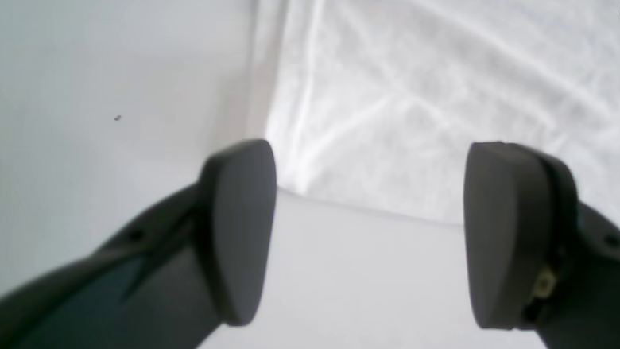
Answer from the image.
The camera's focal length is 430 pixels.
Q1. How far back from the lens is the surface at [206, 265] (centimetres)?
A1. 8.9 cm

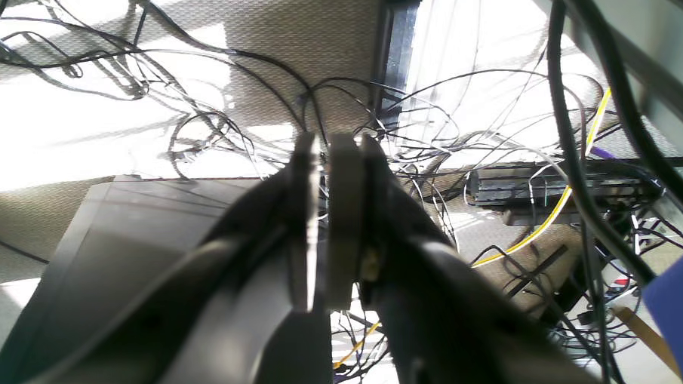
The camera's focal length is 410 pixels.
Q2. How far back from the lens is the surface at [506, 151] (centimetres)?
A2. 79.5 cm

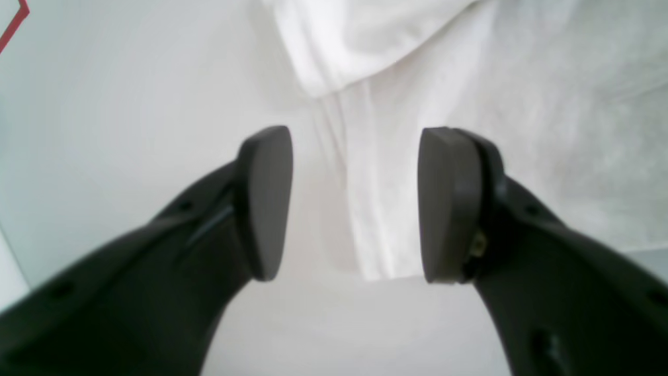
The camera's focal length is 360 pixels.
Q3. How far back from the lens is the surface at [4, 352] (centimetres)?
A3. 4.8 cm

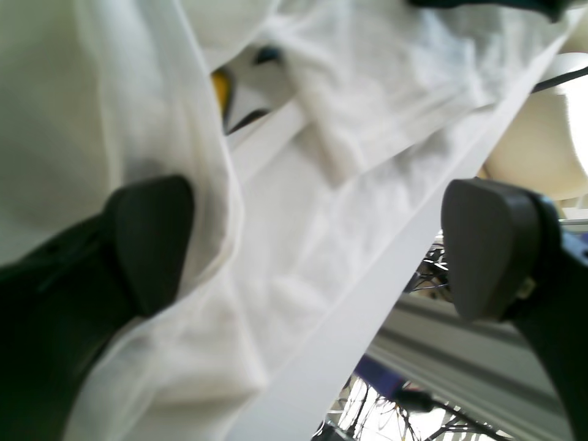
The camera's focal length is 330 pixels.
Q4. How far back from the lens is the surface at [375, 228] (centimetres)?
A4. 17.6 cm

